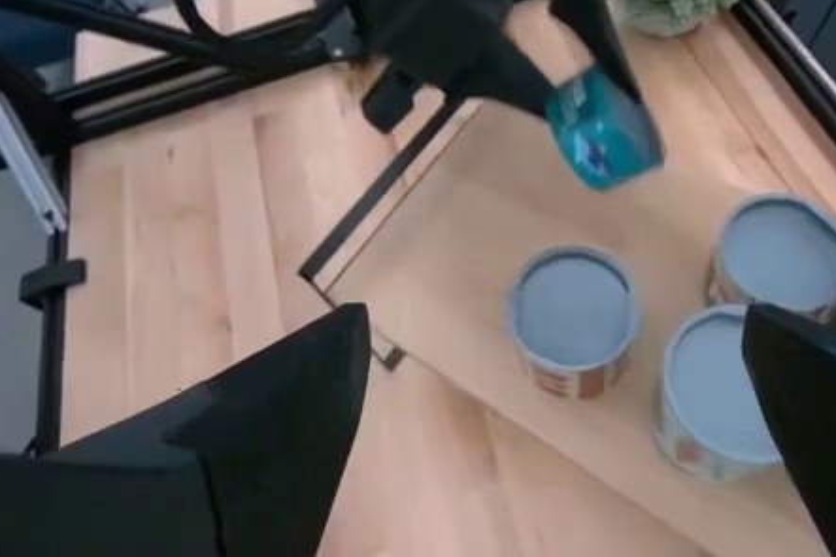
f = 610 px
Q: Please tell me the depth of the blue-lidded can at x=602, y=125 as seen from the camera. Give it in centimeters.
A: 29.3 cm.
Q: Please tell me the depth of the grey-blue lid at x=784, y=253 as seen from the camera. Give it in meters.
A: 0.304 m.
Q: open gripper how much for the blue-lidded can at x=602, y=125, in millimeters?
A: 49 mm.
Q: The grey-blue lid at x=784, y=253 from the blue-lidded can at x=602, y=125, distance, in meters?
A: 0.112 m.
